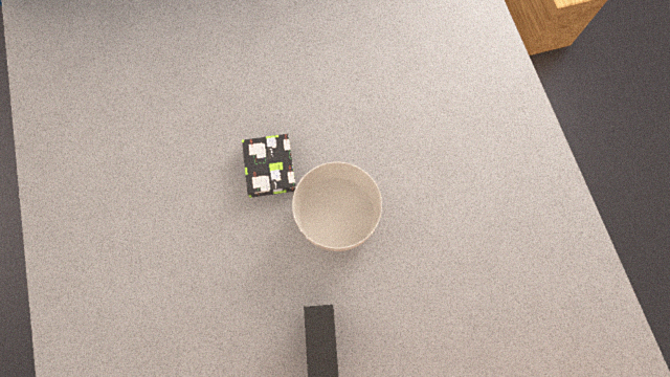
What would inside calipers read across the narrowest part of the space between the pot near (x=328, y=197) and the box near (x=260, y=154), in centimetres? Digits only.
1
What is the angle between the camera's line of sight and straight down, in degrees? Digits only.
17
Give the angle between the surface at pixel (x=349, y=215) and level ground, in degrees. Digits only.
0
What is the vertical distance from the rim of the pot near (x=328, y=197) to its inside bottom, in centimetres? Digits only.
6
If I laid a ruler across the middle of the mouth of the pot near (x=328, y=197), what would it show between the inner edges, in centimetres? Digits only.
13
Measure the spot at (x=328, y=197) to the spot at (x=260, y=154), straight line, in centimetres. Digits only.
13
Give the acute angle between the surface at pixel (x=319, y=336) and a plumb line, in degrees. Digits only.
90
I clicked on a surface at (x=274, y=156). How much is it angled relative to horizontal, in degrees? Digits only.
0
